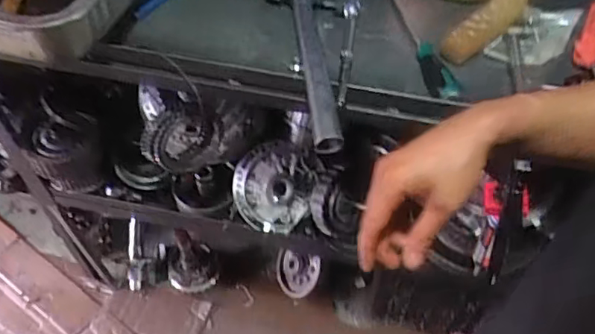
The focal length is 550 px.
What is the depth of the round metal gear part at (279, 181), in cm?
114.9
